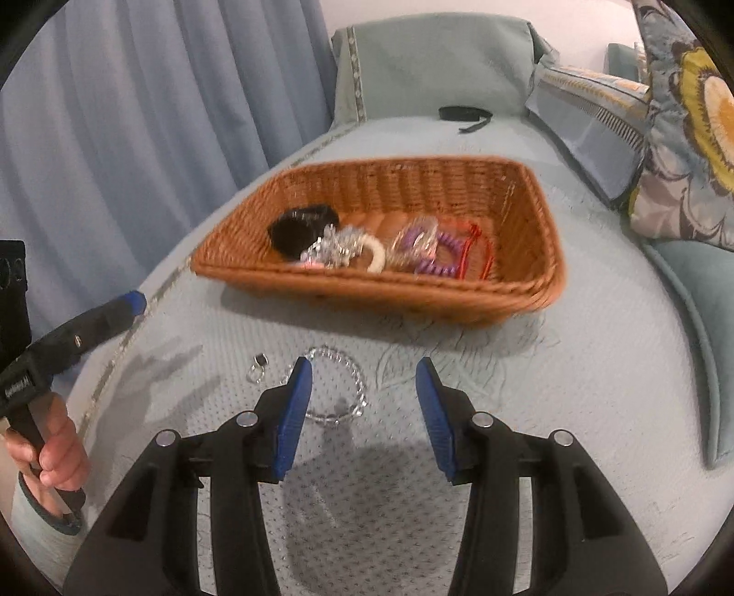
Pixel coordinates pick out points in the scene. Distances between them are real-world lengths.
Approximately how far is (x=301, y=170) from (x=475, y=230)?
21.4 centimetres

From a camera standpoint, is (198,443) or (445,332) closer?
(198,443)

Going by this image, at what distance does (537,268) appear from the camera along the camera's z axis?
14.3cm

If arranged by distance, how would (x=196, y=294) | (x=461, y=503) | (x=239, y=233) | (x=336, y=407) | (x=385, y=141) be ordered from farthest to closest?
1. (x=385, y=141)
2. (x=196, y=294)
3. (x=239, y=233)
4. (x=336, y=407)
5. (x=461, y=503)

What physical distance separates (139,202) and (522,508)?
70.9 centimetres

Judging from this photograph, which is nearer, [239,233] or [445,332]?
[445,332]

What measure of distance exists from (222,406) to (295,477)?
0.08 metres

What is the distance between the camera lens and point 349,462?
0.461 ft

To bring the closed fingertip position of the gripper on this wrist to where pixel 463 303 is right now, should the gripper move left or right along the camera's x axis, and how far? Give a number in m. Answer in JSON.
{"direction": "right", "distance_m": 0.046}

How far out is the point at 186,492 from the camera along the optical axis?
52 millimetres

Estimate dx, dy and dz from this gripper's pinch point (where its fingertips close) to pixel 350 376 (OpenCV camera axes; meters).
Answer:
(-0.011, 0.015, 0.051)

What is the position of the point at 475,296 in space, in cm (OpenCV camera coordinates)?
(5.3, -0.1, 12.9)

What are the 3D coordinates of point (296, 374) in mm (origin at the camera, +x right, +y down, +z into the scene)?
(-27, 30, 105)

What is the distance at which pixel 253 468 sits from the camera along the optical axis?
0.06 meters

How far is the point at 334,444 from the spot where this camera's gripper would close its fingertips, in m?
0.06

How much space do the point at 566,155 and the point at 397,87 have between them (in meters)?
0.69

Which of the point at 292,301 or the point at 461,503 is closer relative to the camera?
the point at 461,503

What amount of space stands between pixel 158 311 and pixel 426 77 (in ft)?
3.47

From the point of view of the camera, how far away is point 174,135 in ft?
1.54

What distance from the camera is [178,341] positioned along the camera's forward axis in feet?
0.79

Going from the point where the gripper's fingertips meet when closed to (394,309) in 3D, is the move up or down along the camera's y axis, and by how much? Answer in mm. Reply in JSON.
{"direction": "up", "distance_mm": 29}

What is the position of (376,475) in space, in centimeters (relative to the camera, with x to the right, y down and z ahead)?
(0.6, 9.7, 13.3)

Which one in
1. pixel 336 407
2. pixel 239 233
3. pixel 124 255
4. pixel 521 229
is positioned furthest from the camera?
pixel 124 255

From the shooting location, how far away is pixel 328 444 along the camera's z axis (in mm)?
151

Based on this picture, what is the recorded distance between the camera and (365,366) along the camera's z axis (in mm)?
184

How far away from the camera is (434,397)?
91mm

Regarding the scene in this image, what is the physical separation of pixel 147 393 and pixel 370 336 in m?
0.22
